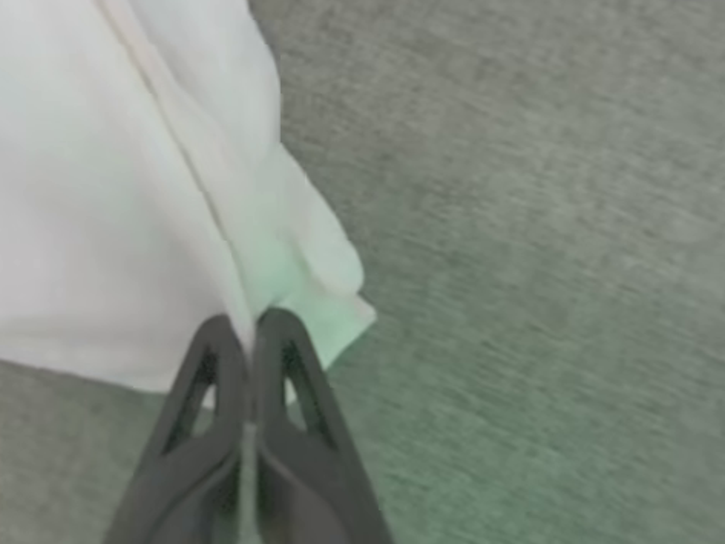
From where the picture was taken, the spot at (497,43) is about 12 centimeters away.
The spot at (25,399) lies at a distance from the spot at (587,422) of about 9 centimeters.
From the spot at (531,291) to the spot at (112,135) it is 7 centimeters.
From where the picture was taken, the spot at (531,291) is about 12 centimeters away.
The depth of the spot at (587,422) is 13 centimeters.
